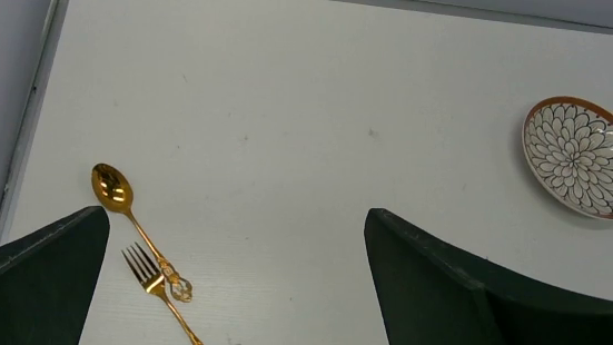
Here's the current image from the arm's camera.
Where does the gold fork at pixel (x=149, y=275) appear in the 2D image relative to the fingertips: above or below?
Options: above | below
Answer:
below
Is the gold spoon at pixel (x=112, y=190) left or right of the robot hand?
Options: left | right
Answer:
left
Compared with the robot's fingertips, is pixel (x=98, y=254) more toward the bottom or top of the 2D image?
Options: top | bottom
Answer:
bottom
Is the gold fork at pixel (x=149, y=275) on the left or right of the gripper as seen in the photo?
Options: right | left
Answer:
left
